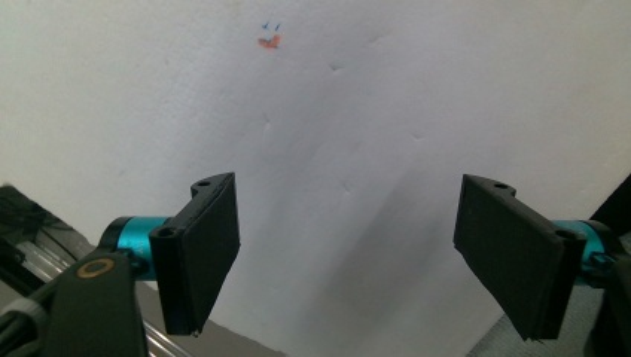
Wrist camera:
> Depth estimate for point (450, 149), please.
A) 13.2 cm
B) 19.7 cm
A
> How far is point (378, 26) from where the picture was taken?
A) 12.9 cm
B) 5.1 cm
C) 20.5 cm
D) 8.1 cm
A
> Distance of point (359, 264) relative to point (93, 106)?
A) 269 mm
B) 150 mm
B
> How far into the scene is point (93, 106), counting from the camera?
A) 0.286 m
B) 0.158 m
B
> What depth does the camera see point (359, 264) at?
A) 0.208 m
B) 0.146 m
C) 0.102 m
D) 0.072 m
B
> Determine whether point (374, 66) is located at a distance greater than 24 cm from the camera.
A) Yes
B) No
B
